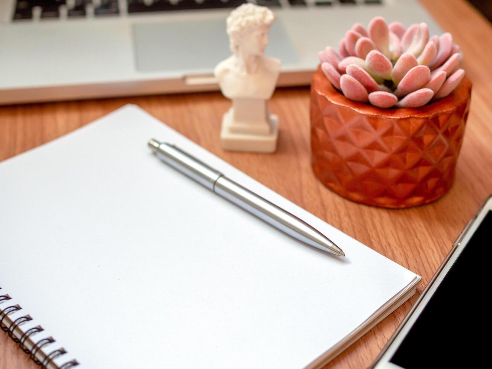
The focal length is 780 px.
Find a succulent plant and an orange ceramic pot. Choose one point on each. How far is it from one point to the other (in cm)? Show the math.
Succulent plant: at (393, 65), depth ≈ 42.7 cm
Orange ceramic pot: at (386, 146), depth ≈ 41.0 cm
Difference across the image ≈ 4.6 cm
Depth difference = 42.7 - 41.0 = 1.7 cm
Total distance = √(difference across the image² + depth difference²) = √(4.6² + 1.7²) = 4.9 cm
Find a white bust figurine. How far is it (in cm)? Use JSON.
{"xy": [249, 81], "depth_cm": 44.7}
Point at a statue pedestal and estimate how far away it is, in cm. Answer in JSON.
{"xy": [249, 131], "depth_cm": 47.6}
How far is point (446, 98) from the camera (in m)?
0.410
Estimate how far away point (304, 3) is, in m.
0.606
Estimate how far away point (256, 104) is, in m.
0.462
